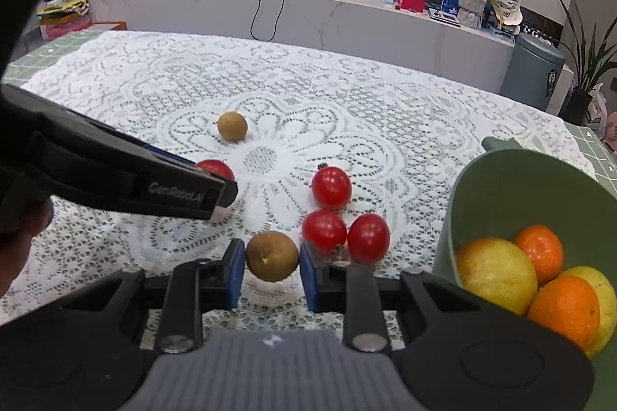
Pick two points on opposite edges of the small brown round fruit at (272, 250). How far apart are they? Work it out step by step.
Physical size ≈ 2.3 cm
Edges: (272, 230), (272, 282)
Size in the image = 282 − 230 = 52 px
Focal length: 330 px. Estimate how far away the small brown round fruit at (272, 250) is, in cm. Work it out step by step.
Distance from the camera = focal length × physical size / size in the image = 330 × 2.3 / 52 = 14.6 cm
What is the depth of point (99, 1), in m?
1.67
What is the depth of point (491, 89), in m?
1.31
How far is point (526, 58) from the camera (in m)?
1.00
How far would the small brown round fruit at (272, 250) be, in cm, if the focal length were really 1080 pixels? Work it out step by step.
Distance from the camera = focal length × physical size / size in the image = 1080 × 2.3 / 52 = 47.8 cm
